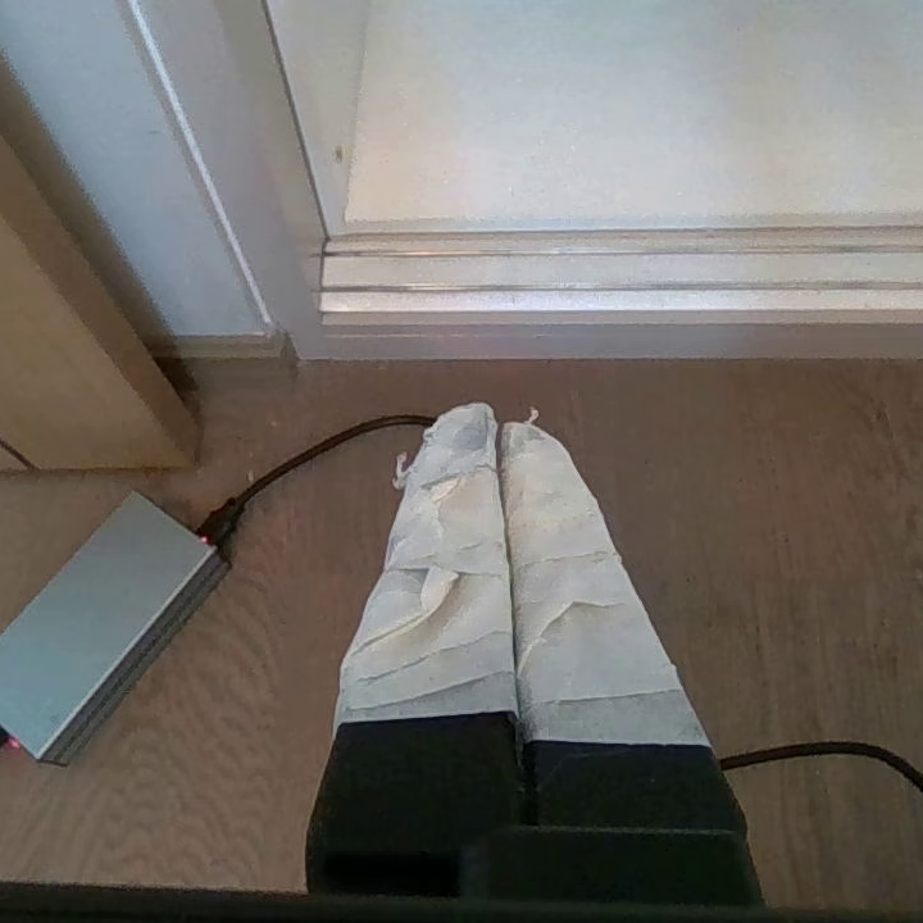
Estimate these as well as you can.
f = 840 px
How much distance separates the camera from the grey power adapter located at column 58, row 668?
26.0 inches
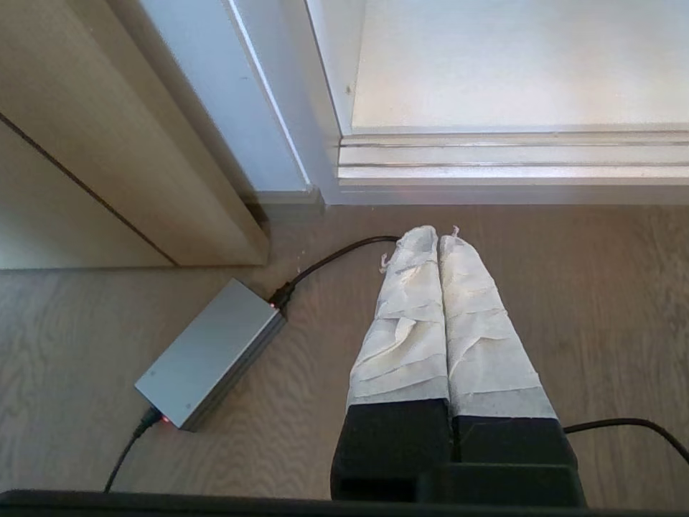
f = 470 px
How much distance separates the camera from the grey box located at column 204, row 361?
26.4 inches
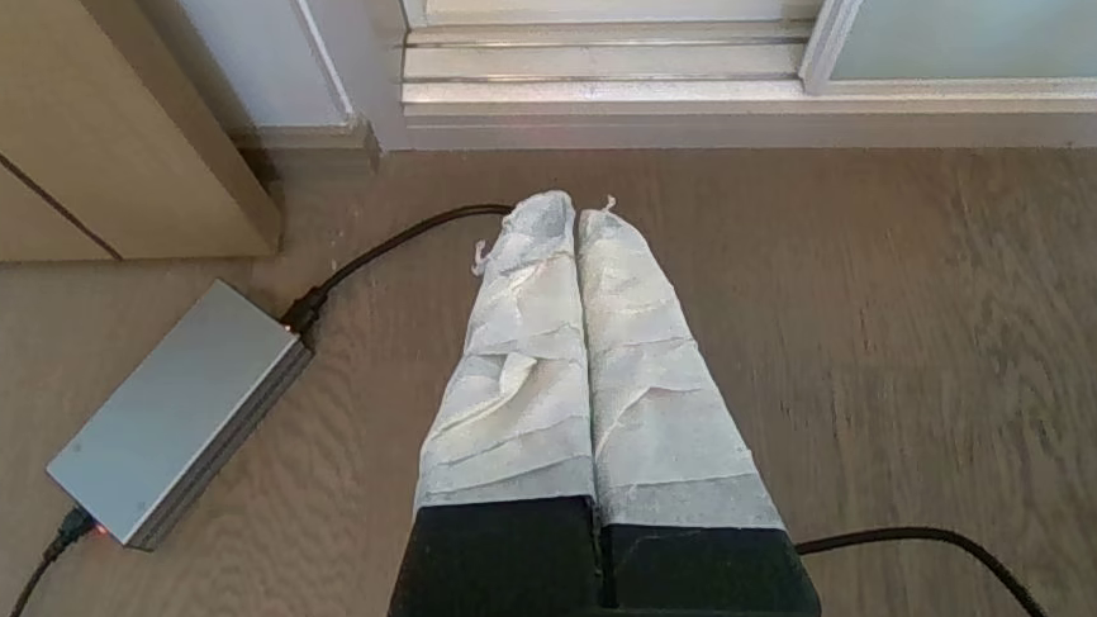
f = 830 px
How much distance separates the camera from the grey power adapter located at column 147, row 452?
26.1 inches
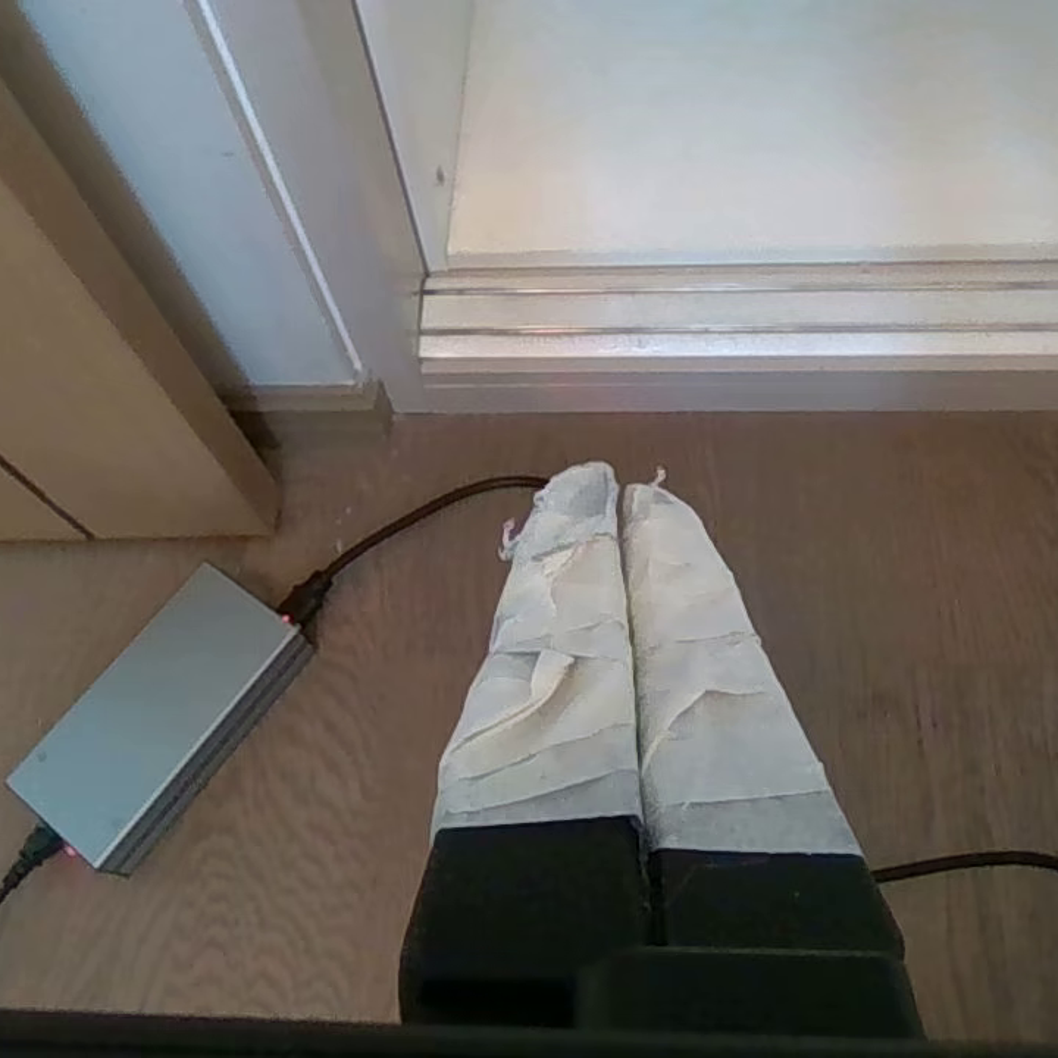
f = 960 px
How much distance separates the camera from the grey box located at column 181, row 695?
27.0 inches
